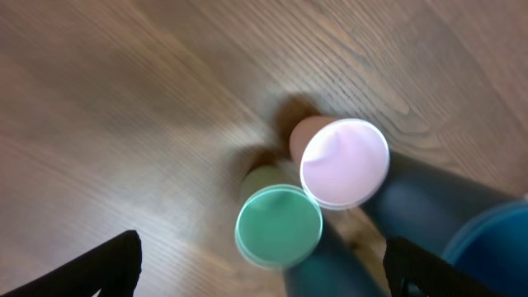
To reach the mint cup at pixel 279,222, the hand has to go right.
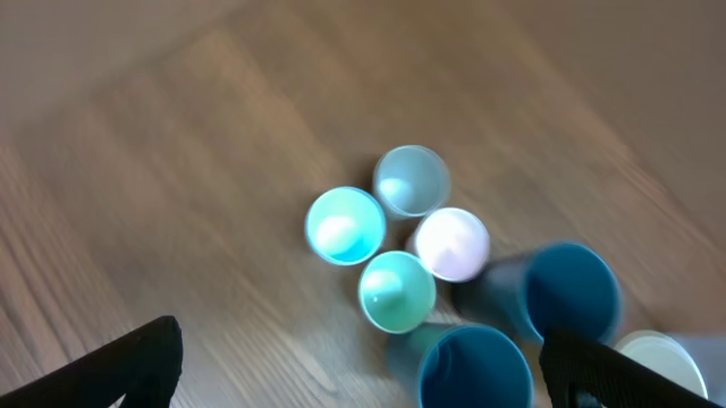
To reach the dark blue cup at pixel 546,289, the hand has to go right.
